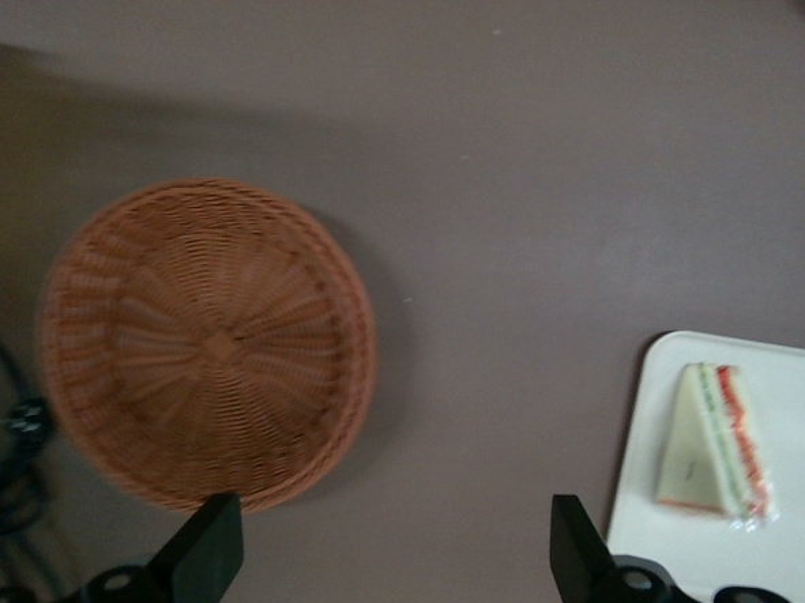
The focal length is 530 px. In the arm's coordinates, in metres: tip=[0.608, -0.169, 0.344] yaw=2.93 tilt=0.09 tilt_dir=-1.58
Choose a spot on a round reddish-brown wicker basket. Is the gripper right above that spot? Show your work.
Round reddish-brown wicker basket: pixel (207, 332)
Where the gripper would land: (431, 361)
Error right in the image ≈ -0.208 m
Error up in the image ≈ 0.031 m
Image right, in the arm's axes = (cos(yaw), sin(yaw)) = (cos(2.93), sin(2.93)) = (-0.978, 0.210)
Image up, in the arm's axes = (-sin(yaw), cos(yaw)) = (-0.210, -0.978)
Move = error right × image right + error up × image up = -0.208 × (-0.978, 0.210) + 0.031 × (-0.210, -0.978) = (0.197, -0.074) m
New position = tip + move = (0.608, -0.169) + (0.197, -0.074) = (0.805, -0.243) m
Distance to move = √(0.197² + (-0.074)²) = 0.210 m
Lined up (within 0.02 m)? 0.210 ≥ 0.02, so no
